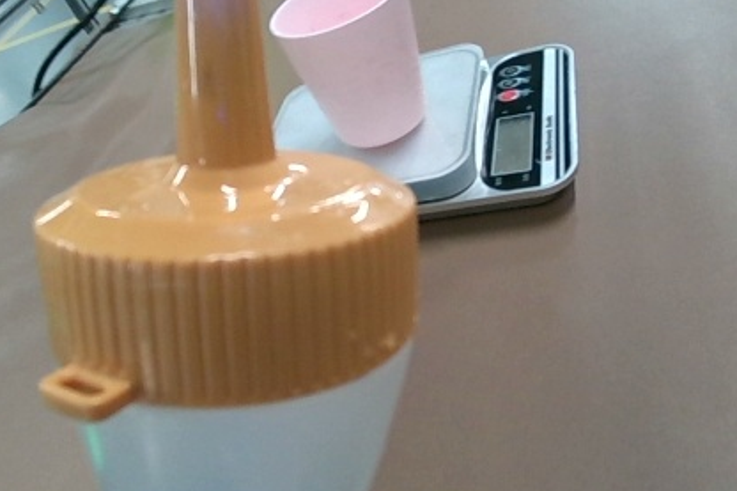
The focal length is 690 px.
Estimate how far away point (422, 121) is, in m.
0.408
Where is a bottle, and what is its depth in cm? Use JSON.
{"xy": [227, 362], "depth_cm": 7.2}
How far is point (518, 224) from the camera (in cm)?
36.9
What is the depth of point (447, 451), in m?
0.289
